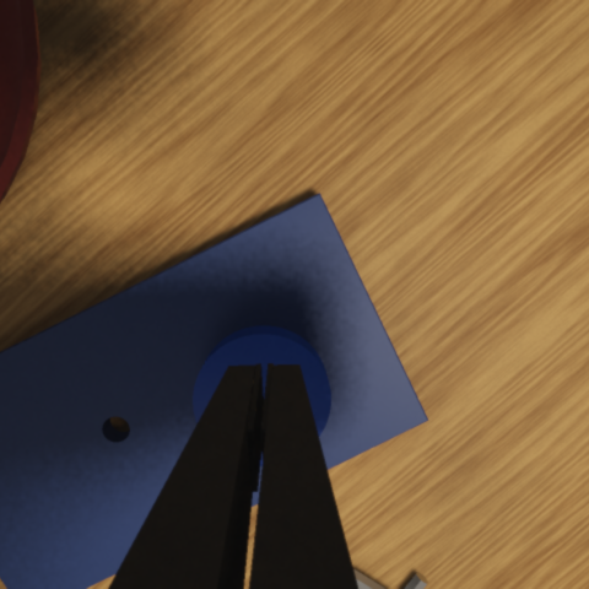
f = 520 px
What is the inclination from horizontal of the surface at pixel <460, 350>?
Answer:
Around 0°.
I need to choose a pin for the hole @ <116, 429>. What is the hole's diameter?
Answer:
Around 0.9 cm.
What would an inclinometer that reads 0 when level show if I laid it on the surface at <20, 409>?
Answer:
Around 0°.
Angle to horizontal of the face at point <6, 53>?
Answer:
Around 44°.
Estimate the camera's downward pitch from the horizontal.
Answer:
Around 81°.
